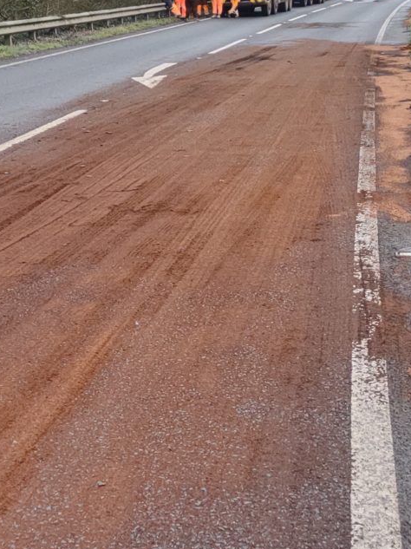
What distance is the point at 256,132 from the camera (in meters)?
8.94

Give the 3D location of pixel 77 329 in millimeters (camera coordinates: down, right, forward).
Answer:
(279, -653, 4102)

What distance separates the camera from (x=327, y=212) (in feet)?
19.8

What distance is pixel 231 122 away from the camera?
31.2 feet

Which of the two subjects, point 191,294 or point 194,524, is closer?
point 194,524

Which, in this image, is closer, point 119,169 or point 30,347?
point 30,347

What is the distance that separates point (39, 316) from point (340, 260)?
1.91 metres

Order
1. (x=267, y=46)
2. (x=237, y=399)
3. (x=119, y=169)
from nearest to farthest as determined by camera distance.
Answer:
(x=237, y=399) < (x=119, y=169) < (x=267, y=46)

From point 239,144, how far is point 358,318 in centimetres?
447

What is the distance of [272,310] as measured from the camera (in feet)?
14.1

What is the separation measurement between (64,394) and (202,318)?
995 millimetres

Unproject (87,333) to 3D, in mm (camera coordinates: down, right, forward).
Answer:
(298, -597, 4051)

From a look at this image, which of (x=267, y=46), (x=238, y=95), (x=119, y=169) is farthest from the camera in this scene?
(x=267, y=46)

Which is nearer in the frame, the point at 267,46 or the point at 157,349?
the point at 157,349

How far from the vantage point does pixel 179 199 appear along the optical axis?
6.40 metres

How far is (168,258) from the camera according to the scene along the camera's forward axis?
5.12m

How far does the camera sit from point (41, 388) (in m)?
3.52

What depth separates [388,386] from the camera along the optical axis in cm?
350

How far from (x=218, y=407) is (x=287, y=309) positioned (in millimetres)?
1106

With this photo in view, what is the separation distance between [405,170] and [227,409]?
4673mm

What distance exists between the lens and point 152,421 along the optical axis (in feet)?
10.6

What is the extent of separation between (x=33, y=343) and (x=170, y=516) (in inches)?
61.4

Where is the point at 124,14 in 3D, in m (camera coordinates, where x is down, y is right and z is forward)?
(-8.79, -2.74, 27.49)
